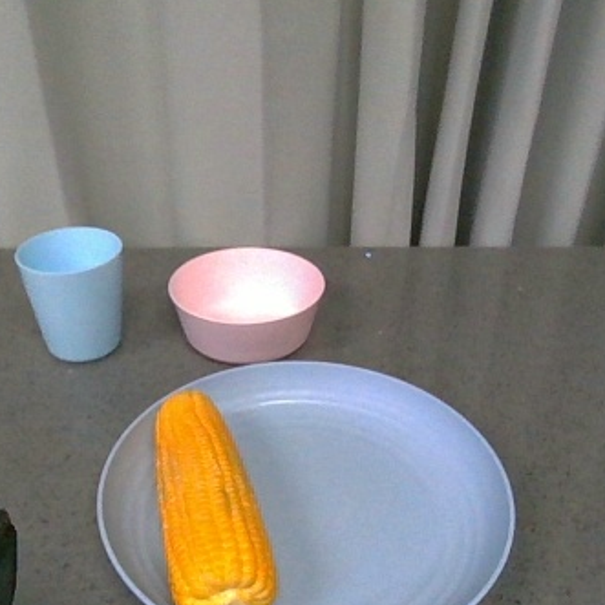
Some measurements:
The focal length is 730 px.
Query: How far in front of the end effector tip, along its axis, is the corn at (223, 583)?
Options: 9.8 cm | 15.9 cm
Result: 15.9 cm
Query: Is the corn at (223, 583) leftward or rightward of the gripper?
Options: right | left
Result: left
